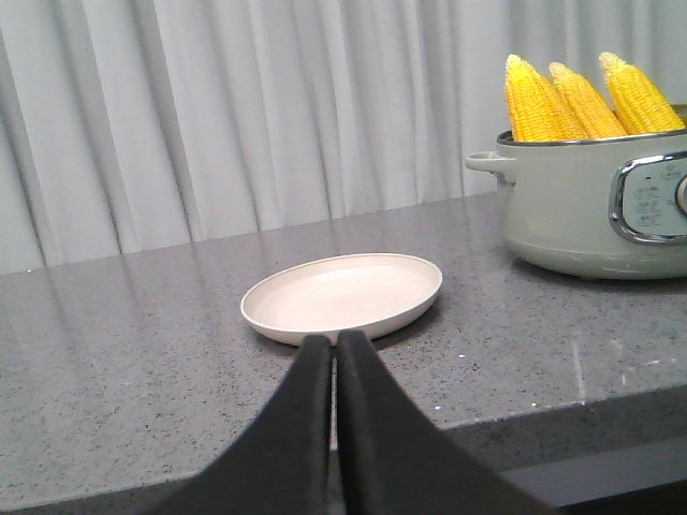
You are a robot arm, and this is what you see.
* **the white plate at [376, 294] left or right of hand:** right
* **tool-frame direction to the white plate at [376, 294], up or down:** down
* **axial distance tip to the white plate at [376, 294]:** 380 millimeters
